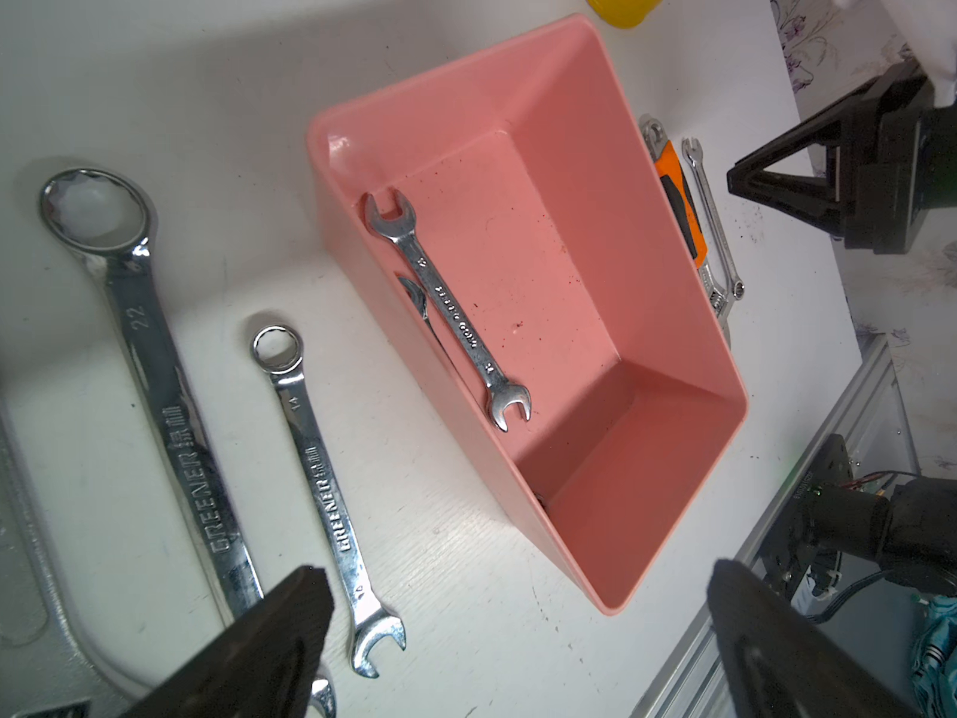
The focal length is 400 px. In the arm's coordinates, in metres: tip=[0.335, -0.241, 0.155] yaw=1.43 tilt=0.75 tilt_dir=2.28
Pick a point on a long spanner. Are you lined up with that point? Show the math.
Long spanner: at (375, 624)
Going straight down, the gripper lands at: (385, 470)
Gap right in the picture: about -0.004 m
Gap up in the picture: about -0.073 m
Picture right, in the arm's axes = (cos(yaw), sin(yaw)) = (cos(1.43), sin(1.43)) = (0.140, 0.990)
Picture up, in the arm's axes = (-sin(yaw), cos(yaw)) = (-0.990, 0.140)
Move = gap right * picture right + gap up * picture up = -0.004 * (0.140, 0.990) + (-0.073) * (-0.990, 0.140) = (0.072, -0.014) m
Target = tip + move = (0.335, -0.241) + (0.072, -0.014) = (0.407, -0.255) m
Length of the move = sqrt(0.072^2 + (-0.014)^2) = 0.073 m
Lined up (within 0.02 m)? 0.073 >= 0.02, so no
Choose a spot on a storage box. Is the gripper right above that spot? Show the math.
Storage box: at (503, 138)
Going straight down, the gripper lands at: (385, 470)
Gap right in the picture: about 0.070 m
Gap up in the picture: about 0.194 m
Picture right, in the arm's axes = (cos(yaw), sin(yaw)) = (cos(1.43), sin(1.43)) = (0.140, 0.990)
Picture up, in the arm's axes = (-sin(yaw), cos(yaw)) = (-0.990, 0.140)
Move = gap right * picture right + gap up * picture up = 0.070 * (0.140, 0.990) + 0.194 * (-0.990, 0.140) = (-0.182, 0.096) m
Target = tip + move = (0.335, -0.241) + (-0.182, 0.096) = (0.153, -0.145) m
Length of the move = sqrt((-0.182)^2 + 0.096^2) = 0.206 m
Lined up (within 0.02 m)? 0.206 >= 0.02, so no
